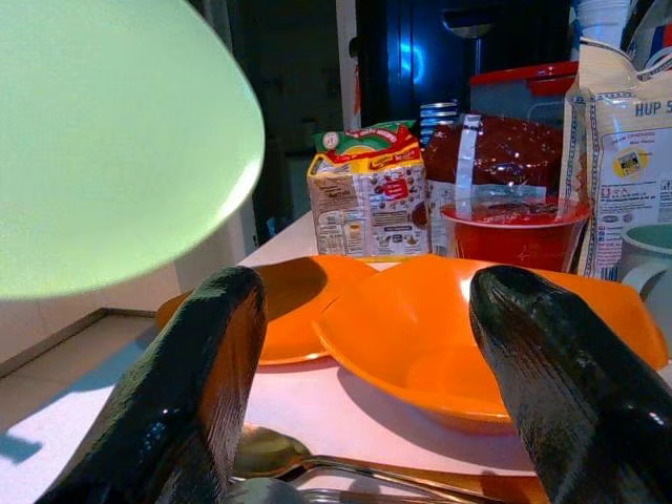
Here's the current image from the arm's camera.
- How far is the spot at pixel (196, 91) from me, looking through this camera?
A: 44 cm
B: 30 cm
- B: 30 cm
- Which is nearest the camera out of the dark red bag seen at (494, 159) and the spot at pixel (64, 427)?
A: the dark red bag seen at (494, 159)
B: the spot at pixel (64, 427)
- B: the spot at pixel (64, 427)
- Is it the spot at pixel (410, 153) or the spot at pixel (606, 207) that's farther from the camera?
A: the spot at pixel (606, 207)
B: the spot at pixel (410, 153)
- B: the spot at pixel (410, 153)
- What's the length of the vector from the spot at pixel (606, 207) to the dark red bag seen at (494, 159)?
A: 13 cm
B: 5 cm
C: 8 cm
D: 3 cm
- A: 13 cm
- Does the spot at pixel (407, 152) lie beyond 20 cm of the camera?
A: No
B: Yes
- B: Yes
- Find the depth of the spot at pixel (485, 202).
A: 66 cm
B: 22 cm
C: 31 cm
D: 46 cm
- D: 46 cm
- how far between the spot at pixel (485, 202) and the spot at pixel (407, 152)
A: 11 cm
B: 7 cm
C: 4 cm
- A: 11 cm
